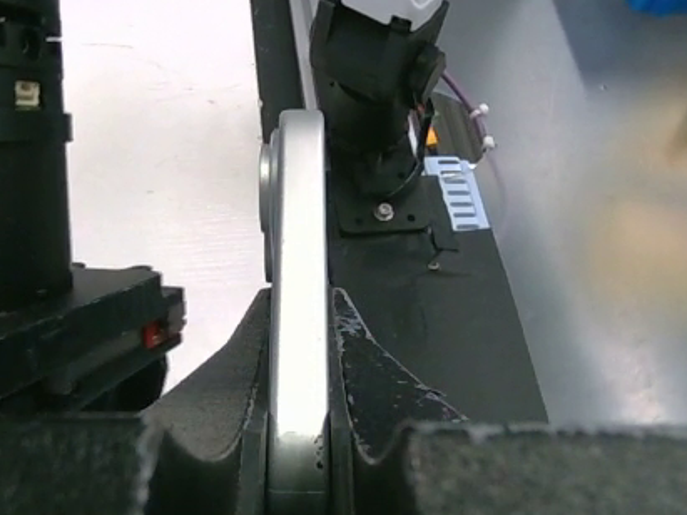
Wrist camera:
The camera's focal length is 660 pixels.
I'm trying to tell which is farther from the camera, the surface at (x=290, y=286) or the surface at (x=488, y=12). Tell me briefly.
The surface at (x=488, y=12) is the more distant one.
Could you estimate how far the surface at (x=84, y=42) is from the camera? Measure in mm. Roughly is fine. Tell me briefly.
Approximately 552 millimeters.
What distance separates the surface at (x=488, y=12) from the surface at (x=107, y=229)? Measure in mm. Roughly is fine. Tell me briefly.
About 420 millimeters apart.
